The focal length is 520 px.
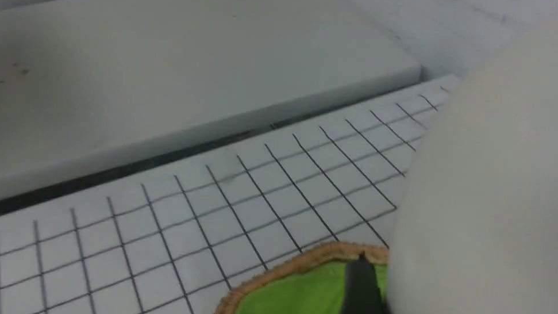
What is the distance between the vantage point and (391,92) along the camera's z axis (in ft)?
2.624

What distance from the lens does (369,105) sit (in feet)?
2.501

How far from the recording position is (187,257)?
0.546m

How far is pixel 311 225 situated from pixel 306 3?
1.793 ft

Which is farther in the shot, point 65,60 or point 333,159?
point 65,60

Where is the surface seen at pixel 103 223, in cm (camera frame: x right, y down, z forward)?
(-19.8, 7.6, 59.6)

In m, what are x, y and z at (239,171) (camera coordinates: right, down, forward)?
(-0.049, 0.018, 0.661)

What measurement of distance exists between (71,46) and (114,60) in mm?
102

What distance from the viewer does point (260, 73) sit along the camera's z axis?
2.551 feet

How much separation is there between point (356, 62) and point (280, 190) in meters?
0.275

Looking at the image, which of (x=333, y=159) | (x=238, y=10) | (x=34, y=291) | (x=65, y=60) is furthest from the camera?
(x=238, y=10)

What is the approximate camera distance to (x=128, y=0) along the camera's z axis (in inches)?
40.37

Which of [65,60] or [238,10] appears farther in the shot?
[238,10]

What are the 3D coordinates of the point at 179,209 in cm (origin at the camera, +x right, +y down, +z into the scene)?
(-11.6, 6.1, 61.0)

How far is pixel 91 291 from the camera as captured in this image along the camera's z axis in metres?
0.519

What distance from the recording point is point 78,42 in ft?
2.904

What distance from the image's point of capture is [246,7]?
0.979 metres

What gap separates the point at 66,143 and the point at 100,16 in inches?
15.63

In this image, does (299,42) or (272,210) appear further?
(299,42)

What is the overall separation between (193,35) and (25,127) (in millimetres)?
319

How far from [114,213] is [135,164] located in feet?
0.297

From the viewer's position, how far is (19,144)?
65.8 centimetres

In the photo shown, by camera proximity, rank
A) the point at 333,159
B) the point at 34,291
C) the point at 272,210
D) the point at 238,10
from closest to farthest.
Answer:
the point at 34,291
the point at 272,210
the point at 333,159
the point at 238,10
